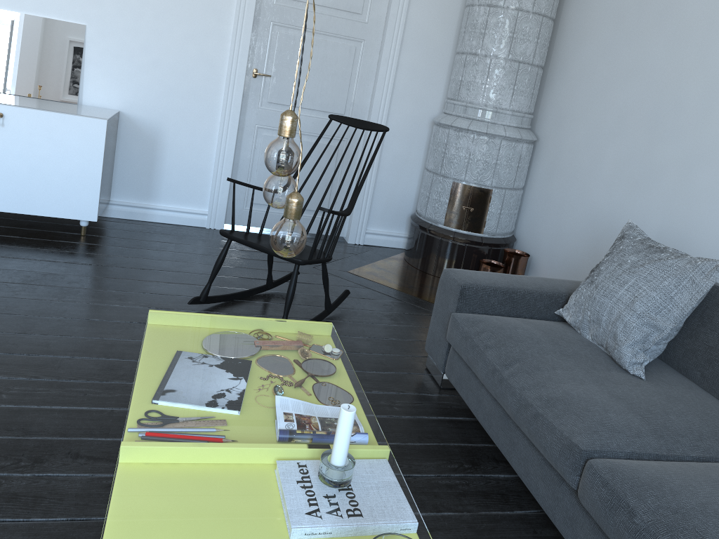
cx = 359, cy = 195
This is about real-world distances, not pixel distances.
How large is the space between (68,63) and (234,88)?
1.04m

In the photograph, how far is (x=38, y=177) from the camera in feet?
11.6

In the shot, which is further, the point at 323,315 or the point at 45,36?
the point at 45,36

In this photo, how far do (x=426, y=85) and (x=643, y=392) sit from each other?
293 centimetres

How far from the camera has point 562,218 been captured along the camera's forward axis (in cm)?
389

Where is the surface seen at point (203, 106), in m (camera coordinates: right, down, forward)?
(-1.06, -0.61, 4.21)

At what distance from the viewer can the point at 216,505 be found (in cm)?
947

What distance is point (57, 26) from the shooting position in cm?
388

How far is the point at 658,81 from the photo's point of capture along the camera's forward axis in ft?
10.6

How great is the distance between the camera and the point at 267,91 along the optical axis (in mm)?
4348

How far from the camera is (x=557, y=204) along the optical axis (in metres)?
3.97

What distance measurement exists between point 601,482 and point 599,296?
0.93 metres

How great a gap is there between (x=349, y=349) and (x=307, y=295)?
0.65 m

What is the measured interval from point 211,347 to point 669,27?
828 centimetres

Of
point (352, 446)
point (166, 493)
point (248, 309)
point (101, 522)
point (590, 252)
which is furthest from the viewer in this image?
point (352, 446)

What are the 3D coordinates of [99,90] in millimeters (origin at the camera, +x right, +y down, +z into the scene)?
(-1697, -685, 4034)

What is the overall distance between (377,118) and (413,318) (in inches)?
65.2

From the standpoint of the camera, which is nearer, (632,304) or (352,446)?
(632,304)

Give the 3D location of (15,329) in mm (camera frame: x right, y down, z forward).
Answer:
(-1391, 540, 2498)

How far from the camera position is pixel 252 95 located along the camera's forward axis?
4321 millimetres

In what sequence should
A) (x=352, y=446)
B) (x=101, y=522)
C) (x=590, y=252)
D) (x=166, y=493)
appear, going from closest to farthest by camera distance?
(x=101, y=522), (x=590, y=252), (x=166, y=493), (x=352, y=446)

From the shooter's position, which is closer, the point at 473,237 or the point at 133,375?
the point at 133,375

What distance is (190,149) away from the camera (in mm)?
4255
